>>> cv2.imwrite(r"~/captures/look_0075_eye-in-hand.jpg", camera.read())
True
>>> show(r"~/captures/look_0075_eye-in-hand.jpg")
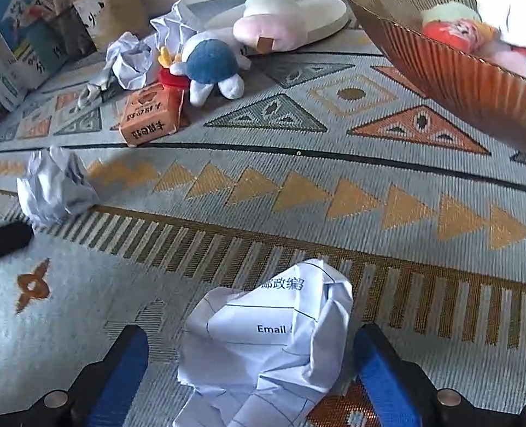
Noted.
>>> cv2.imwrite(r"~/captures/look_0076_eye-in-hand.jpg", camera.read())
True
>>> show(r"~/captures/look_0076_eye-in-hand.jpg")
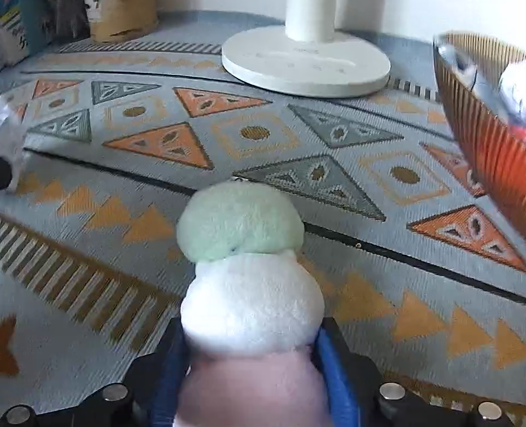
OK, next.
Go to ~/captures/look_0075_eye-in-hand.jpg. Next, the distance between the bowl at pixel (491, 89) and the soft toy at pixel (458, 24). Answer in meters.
0.097
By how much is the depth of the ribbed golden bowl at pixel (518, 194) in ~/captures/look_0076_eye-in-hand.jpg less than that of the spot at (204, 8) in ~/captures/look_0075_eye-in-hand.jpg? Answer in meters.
0.300
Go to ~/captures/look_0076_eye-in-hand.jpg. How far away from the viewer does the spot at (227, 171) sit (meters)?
0.194
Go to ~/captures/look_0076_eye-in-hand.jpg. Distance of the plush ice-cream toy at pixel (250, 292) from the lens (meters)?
0.106
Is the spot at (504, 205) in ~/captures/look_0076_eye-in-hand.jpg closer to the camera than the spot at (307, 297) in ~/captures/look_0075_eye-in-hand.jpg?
No.
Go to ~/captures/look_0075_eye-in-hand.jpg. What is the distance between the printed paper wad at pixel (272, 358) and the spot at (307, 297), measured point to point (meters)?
0.021
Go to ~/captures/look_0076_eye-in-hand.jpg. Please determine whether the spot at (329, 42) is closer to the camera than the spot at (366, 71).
No.
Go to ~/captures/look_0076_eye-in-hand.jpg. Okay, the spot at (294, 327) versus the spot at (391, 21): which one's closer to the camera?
spot at (294, 327)
